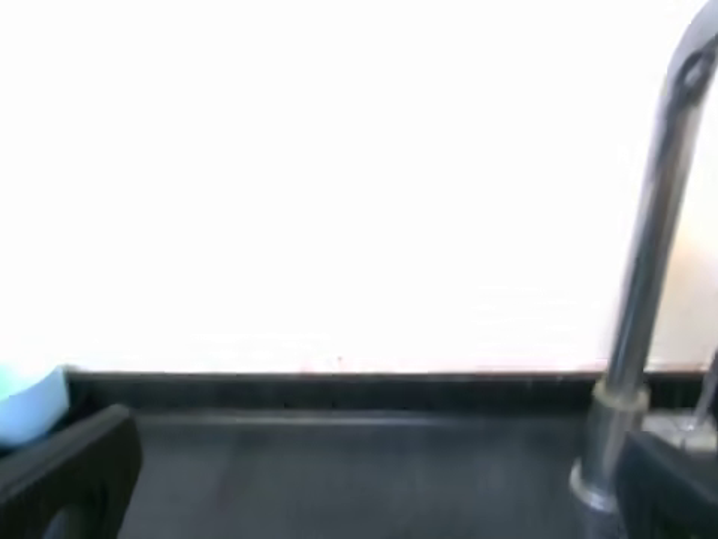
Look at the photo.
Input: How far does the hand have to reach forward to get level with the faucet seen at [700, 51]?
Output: 21.3 cm along the approach axis.
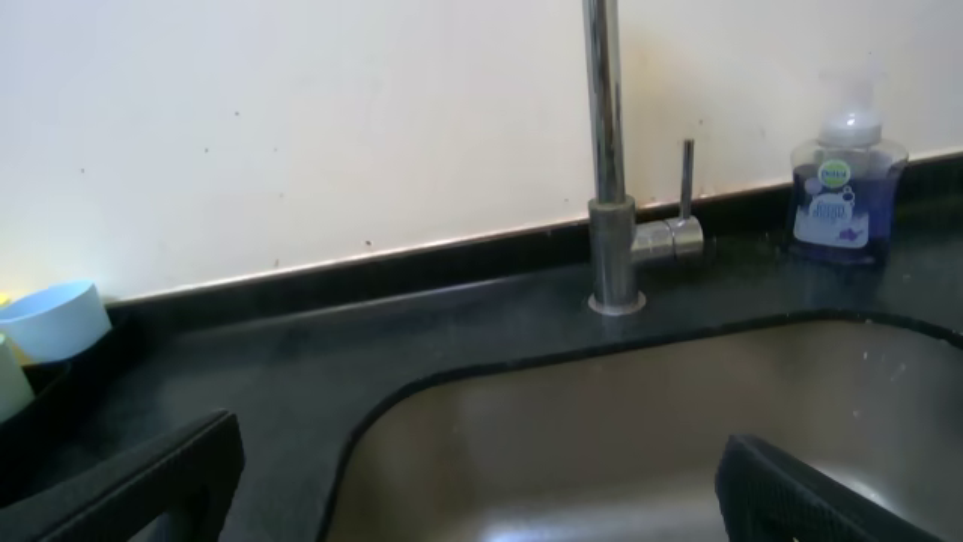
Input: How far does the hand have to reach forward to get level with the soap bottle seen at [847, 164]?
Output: 32.0 cm along the approach axis.
